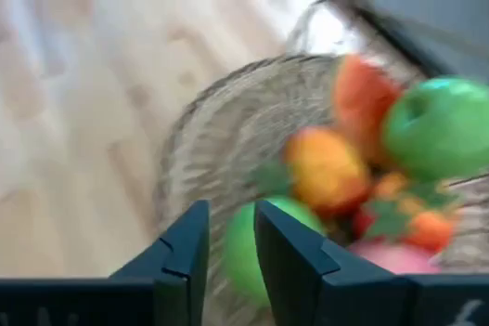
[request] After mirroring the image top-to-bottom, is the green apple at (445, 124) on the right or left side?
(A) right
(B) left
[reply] (A) right
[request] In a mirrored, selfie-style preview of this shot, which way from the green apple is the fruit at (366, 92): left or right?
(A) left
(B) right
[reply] (B) right
